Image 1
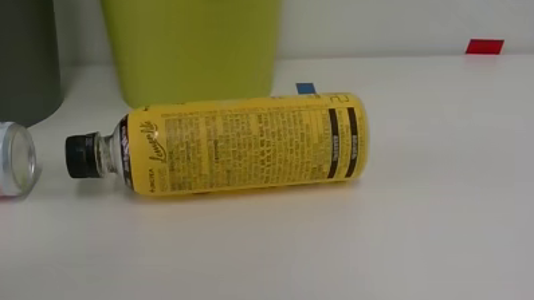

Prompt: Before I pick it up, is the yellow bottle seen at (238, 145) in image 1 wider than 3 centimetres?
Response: Yes

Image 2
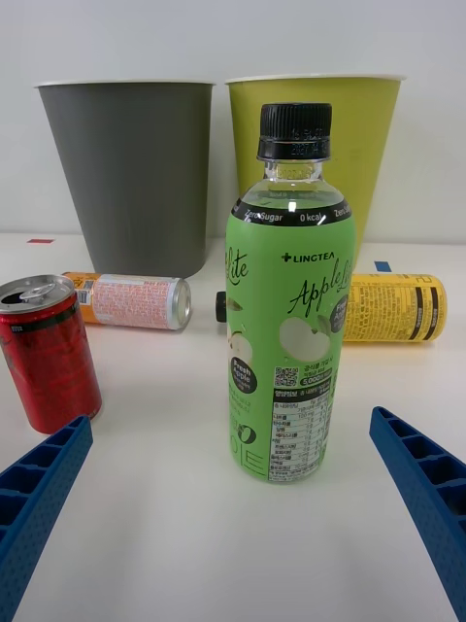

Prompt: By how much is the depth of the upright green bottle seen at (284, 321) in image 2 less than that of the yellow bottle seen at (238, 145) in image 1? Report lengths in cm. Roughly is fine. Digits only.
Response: 17

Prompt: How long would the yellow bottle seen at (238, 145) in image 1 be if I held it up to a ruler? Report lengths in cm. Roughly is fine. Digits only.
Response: 20

